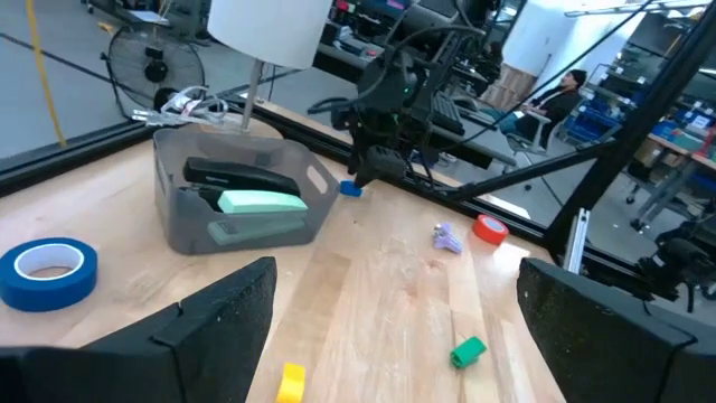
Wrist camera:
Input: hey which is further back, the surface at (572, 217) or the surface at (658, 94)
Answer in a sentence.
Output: Measured from the camera, the farther of the surface at (572, 217) and the surface at (658, 94) is the surface at (572, 217).
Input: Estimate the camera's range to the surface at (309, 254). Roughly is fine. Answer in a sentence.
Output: The camera is separated from the surface at (309, 254) by 45 cm.
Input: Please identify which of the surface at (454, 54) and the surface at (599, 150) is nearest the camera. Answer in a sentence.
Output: From the camera's viewpoint, the closer of the surface at (454, 54) and the surface at (599, 150) is the surface at (454, 54).
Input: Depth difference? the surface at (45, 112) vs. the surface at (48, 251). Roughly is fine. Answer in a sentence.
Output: How much farther the surface at (45, 112) is than the surface at (48, 251) from the camera: 170 cm.
